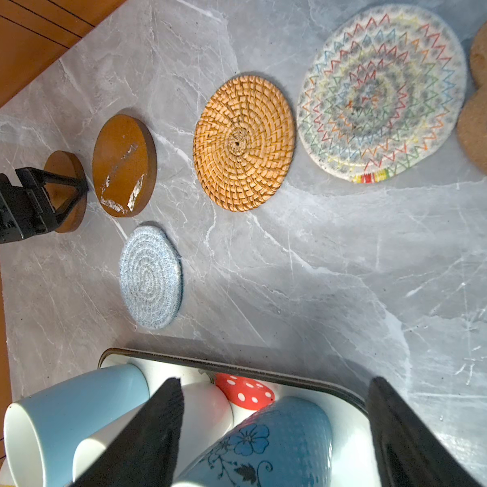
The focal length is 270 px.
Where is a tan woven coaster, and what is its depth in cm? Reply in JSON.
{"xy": [244, 137], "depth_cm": 23.5}
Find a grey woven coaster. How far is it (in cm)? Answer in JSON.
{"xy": [151, 274], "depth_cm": 30.5}
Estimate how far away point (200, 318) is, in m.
0.277
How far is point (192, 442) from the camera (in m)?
0.205
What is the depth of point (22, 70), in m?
0.454
